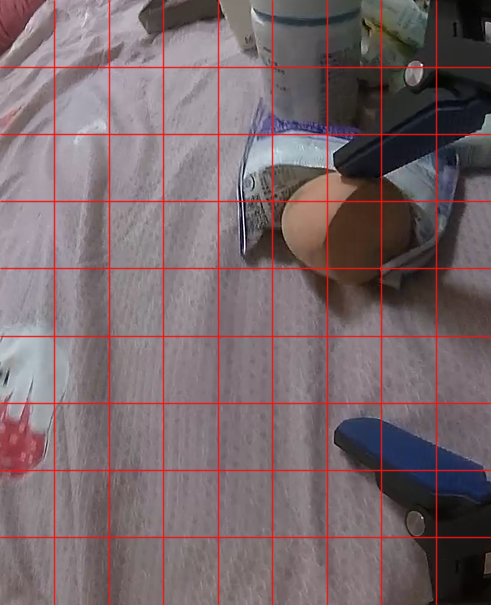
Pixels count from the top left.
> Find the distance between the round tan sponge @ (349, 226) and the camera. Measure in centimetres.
11.5
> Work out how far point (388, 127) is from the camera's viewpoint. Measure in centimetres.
8.4
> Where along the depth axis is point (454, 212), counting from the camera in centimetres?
13.7
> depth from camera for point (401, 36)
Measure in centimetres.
13.6
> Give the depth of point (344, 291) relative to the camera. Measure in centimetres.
14.0
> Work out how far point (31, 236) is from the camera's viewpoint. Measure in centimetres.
22.9
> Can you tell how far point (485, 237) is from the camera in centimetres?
12.8
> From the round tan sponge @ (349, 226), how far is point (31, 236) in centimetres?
21.8
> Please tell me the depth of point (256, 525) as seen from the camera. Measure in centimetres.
11.2
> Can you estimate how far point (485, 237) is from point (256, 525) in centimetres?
14.0
